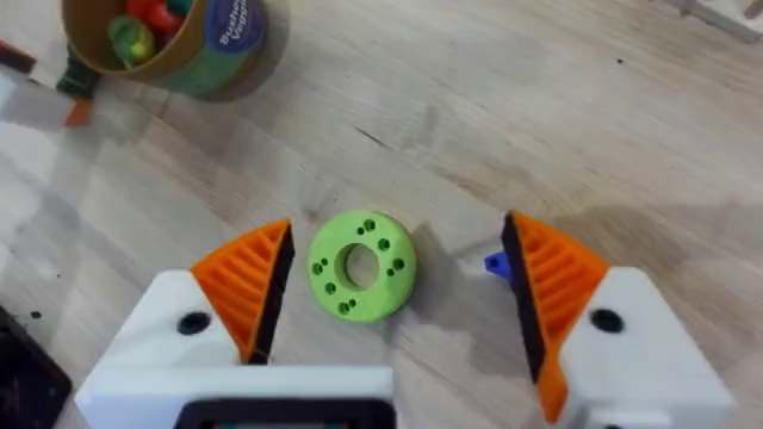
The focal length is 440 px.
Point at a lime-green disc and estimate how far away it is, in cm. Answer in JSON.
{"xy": [361, 227], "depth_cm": 34.5}
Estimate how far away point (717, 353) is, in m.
0.284
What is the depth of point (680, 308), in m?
0.292
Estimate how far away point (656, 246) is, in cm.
29.9
